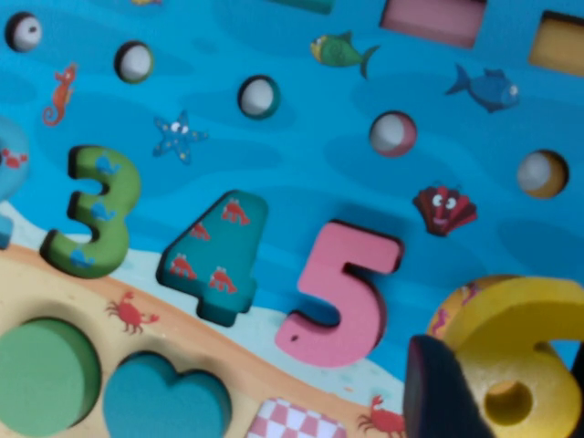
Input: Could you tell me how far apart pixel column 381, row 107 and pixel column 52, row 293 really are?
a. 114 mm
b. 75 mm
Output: a
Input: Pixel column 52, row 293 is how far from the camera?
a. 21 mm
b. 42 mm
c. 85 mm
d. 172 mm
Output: d
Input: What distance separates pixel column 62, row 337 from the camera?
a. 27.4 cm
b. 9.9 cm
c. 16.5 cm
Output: c
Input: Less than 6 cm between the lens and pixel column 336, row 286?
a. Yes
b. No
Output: b
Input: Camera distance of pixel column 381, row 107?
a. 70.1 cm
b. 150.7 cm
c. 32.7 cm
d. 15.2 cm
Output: d
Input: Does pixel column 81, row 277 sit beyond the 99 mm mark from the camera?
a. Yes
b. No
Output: a
